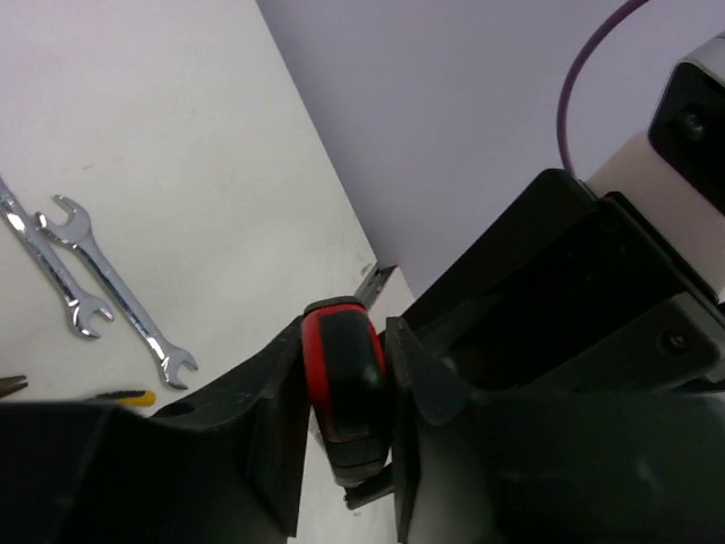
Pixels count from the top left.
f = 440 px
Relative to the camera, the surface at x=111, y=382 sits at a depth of 31.2 centimeters.
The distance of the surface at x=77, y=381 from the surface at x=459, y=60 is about 60.2 centimeters.
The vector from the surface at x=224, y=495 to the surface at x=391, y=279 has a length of 71.0 centimeters.
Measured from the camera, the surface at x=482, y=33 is 60.3 centimeters away.
